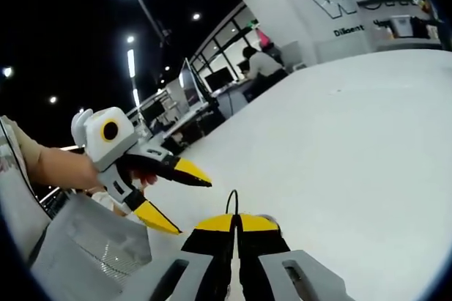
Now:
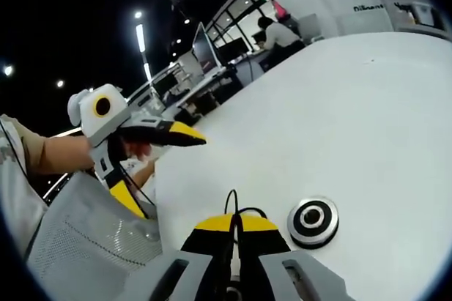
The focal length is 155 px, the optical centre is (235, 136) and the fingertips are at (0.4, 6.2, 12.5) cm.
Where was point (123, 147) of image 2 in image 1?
[129, 173]
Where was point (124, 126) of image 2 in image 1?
[131, 153]
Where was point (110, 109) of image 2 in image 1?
[117, 134]
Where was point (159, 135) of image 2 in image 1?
[164, 170]
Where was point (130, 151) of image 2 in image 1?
[135, 177]
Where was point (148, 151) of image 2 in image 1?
[153, 181]
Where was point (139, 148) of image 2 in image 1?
[143, 176]
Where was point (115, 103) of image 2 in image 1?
[123, 128]
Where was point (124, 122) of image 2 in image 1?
[130, 148]
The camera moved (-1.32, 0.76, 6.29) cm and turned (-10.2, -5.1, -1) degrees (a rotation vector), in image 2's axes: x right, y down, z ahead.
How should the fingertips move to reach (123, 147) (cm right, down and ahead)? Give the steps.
Same point in image 1: (129, 173)
Lens distortion: too large to triangulate
Depth: about 19.4 cm
Right of the camera: about -17.3 cm
Down from the camera: about 1.7 cm
From the fingertips = (right, down, depth) - fingertips = (-17.3, 1.7, 19.4) - (0.4, 6.2, 12.5) = (-17.7, -4.5, 6.9) cm
Is that point where the fingertips would close? no
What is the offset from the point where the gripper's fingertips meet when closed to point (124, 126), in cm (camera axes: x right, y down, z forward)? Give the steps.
Same point in image 1: (131, 153)
Lens distortion: too large to triangulate
Depth: about 17.6 cm
Right of the camera: about -15.4 cm
Down from the camera: about -1.4 cm
From the fingertips = (right, down, depth) - fingertips = (-15.4, -1.4, 17.6) - (0.4, 6.2, 12.5) = (-15.8, -7.6, 5.1) cm
Is that point where the fingertips would close? no
